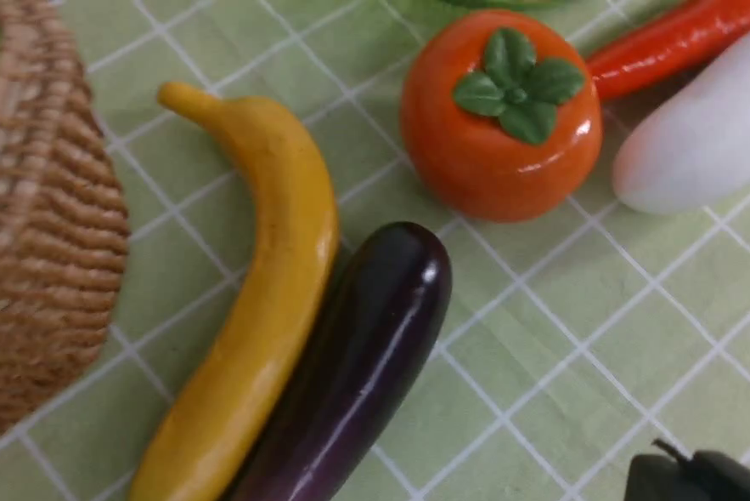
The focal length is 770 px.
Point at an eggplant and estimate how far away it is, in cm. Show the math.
Position in the image: (341, 374)
Edge pixels: (274, 409), (363, 456)
Apparent size = √((363 - 274)² + (456 - 409)²) = 101 px
True size ≈ 3.6 cm
Depth = focal length × true size / apparent size = 770 × 3.6 / 101 = 27.4 cm
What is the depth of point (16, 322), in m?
0.22
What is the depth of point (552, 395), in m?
0.33
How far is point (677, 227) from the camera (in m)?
0.37
